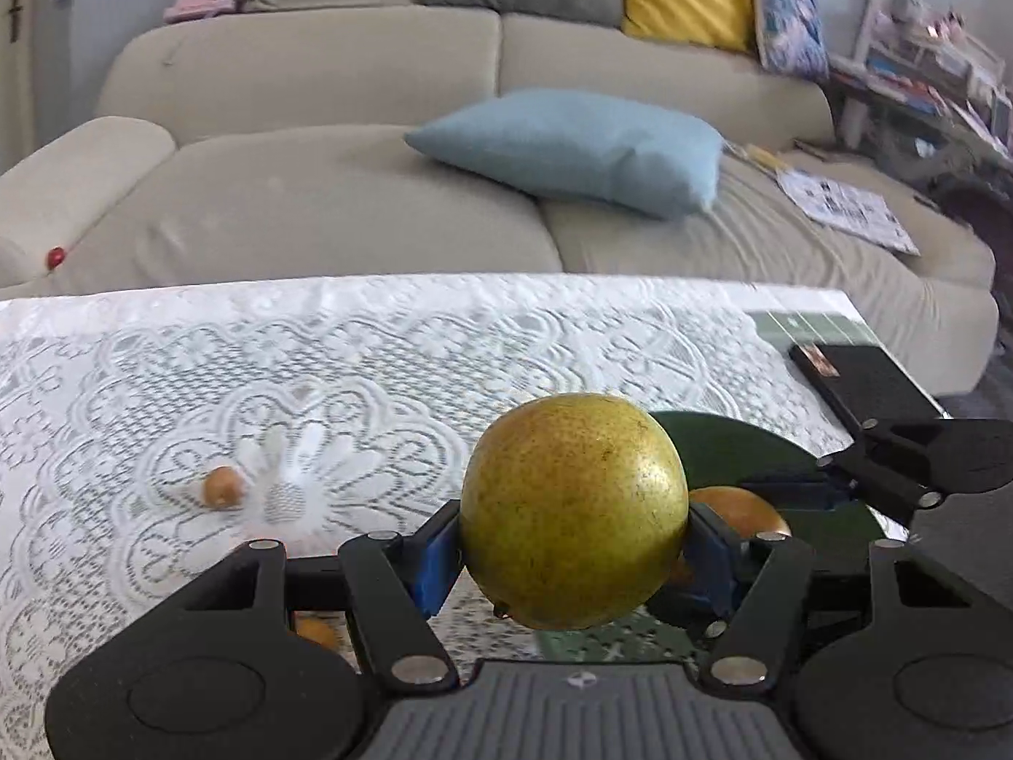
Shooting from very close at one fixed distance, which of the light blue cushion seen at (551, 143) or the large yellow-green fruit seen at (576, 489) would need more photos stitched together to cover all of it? the light blue cushion
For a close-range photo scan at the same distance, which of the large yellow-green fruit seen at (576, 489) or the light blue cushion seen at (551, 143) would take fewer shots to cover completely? the large yellow-green fruit
